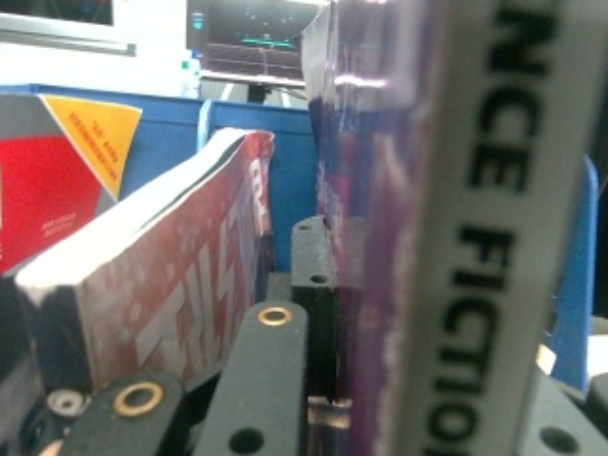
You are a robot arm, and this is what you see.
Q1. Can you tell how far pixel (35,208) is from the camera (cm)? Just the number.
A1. 16.1

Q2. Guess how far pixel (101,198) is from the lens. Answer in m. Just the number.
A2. 0.202

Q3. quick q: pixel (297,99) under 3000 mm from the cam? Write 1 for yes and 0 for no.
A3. 1

